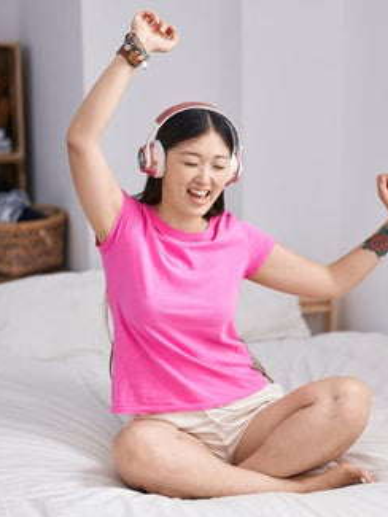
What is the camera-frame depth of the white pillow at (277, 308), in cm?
277.9
